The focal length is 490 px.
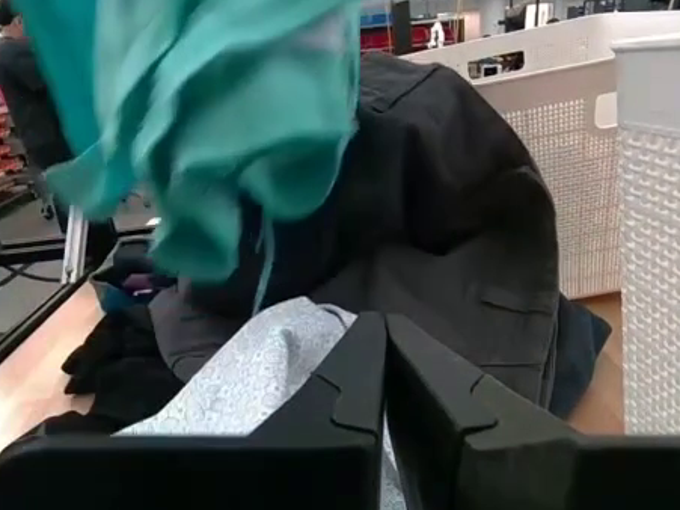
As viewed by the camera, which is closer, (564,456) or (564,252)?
(564,456)

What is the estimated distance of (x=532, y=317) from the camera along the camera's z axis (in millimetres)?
343

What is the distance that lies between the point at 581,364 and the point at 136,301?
48.2cm

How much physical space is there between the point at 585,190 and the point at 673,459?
42.9 cm

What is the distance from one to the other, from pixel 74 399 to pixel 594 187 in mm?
492

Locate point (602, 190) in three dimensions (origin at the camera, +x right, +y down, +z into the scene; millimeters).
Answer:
(223, -54, 416)

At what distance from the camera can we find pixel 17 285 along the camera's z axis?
0.769 metres

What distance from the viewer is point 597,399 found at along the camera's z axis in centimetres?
35.0

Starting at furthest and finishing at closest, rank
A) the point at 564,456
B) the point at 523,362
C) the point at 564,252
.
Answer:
the point at 564,252 → the point at 523,362 → the point at 564,456

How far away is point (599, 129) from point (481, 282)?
0.160m

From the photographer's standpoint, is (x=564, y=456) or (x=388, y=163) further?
(x=388, y=163)

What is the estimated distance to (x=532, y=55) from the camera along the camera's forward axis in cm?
69.5

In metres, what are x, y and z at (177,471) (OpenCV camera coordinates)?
(-0.011, 0.015, 0.034)

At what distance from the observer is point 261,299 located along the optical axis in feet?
1.262

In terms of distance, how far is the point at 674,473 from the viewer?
0.034 meters

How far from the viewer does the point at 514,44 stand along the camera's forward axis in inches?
27.34

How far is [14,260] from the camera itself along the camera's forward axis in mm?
846

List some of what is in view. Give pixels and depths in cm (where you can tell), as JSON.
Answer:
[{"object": "pale blue garment", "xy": [255, 371]}, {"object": "person", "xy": [27, 86]}, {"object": "dark grey garment", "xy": [459, 228], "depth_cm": 36.8}]
